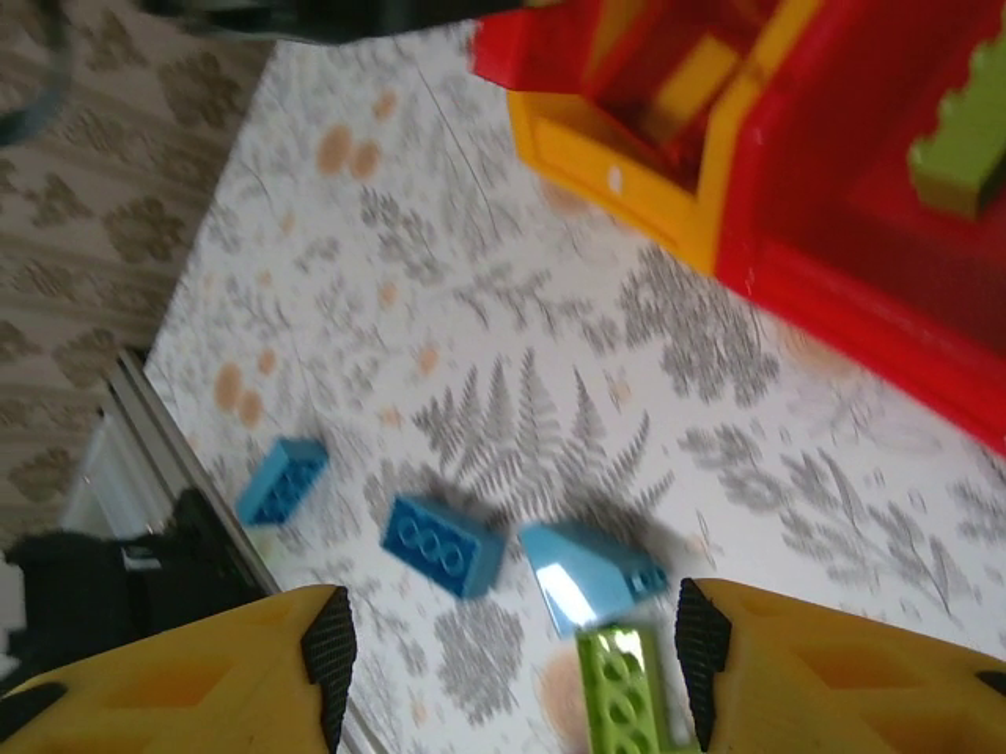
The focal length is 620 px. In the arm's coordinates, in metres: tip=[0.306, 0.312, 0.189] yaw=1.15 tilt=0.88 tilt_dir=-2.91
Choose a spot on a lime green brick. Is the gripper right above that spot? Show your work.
Lime green brick: at (959, 165)
Spot straight below the gripper: (785, 548)
Gap right in the image ~ 0.071 m
Gap up in the image ~ 0.115 m
Image right, in the arm's axes = (cos(yaw), sin(yaw)) = (cos(1.15), sin(1.15)) = (0.408, 0.913)
Image up, in the arm's axes = (-sin(yaw), cos(yaw)) = (-0.913, 0.408)
Move = gap right * image right + gap up * image up = 0.071 * (0.408, 0.913) + 0.115 * (-0.913, 0.408) = (-0.076, 0.112) m
Target = tip + move = (0.306, 0.312) + (-0.076, 0.112) = (0.230, 0.424) m
Distance to move = sqrt((-0.076)**2 + 0.112**2) = 0.135 m
Lined up (within 0.02 m)? 0.135 >= 0.02, so no
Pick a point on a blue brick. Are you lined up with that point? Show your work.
Blue brick: at (428, 534)
Spot straight below the gripper: (785, 548)
Gap right in the image ~ -0.167 m
Gap up in the image ~ 0.005 m
Image right, in the arm's axes = (cos(yaw), sin(yaw)) = (cos(1.15), sin(1.15)) = (0.408, 0.913)
Image up, in the arm's axes = (-sin(yaw), cos(yaw)) = (-0.913, 0.408)
Move = gap right * image right + gap up * image up = -0.167 * (0.408, 0.913) + 0.005 * (-0.913, 0.408) = (-0.073, -0.150) m
Target = tip + move = (0.306, 0.312) + (-0.073, -0.150) = (0.233, 0.162) m
Distance to move = sqrt((-0.073)**2 + (-0.150)**2) = 0.167 m
Lined up (within 0.02 m)? 0.167 >= 0.02, so no
